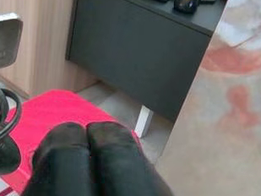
Measured in 3D, the distance from the point at (x=226, y=100) to the point at (x=161, y=19) is seven hundred ninety-three millimetres.
The actual distance between the point at (x=160, y=4) and the point at (x=205, y=70) is close to eight hundred twenty-one millimetres.
In camera coordinates, the point at (x=226, y=100) has a depth of three hundred twenty-three millimetres.
The point at (x=205, y=70) has a depth from the camera of three hundred twenty-three millimetres.
In the depth comparison of the point at (x=250, y=181) and the point at (x=161, y=19), the closer one is the point at (x=250, y=181).
The image puts the point at (x=257, y=170) at a depth of three hundred thirty-three millimetres.
Between the point at (x=160, y=4) and the point at (x=29, y=187), the nearer to the camera turns out to be the point at (x=29, y=187).
The straight-line distance between the point at (x=29, y=187) and the point at (x=257, y=170) is three hundred three millimetres.
